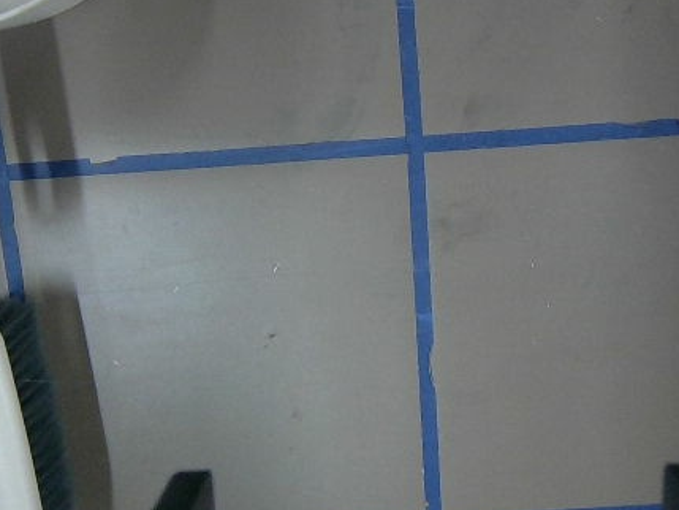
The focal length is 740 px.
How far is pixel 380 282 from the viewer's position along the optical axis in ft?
1.454

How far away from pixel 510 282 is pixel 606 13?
0.164 metres

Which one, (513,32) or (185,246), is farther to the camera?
(185,246)

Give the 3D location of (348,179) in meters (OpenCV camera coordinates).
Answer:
(0.006, -0.044, 0.431)

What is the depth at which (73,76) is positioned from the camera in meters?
0.429

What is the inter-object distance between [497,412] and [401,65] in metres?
0.219

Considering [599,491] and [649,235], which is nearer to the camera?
[649,235]

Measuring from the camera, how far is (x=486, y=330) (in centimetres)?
44.5

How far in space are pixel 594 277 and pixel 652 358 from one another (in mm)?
63

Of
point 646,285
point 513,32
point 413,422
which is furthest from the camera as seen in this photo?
point 413,422

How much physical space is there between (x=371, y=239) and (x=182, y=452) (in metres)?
0.181

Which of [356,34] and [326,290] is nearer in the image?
[356,34]

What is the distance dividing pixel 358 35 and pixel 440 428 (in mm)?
243

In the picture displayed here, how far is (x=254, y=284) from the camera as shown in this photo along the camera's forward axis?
44.9cm

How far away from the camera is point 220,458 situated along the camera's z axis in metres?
0.475

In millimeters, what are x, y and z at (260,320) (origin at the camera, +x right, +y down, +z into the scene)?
(-48, 40, 453)

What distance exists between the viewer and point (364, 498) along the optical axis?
0.474 m

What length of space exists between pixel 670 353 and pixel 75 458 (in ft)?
1.236

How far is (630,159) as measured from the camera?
41.7cm

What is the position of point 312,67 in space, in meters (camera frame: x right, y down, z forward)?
(-0.015, -0.108, 0.418)

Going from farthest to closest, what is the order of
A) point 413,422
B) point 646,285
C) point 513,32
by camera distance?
1. point 413,422
2. point 646,285
3. point 513,32

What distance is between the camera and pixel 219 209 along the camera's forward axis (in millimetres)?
440

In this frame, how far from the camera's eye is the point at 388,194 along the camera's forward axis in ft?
1.415
